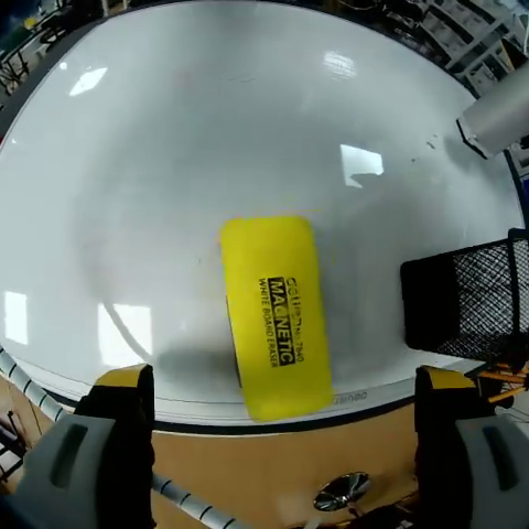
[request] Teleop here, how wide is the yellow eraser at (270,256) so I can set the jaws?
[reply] 48 millimetres
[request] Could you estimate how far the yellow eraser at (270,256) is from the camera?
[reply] 118 millimetres
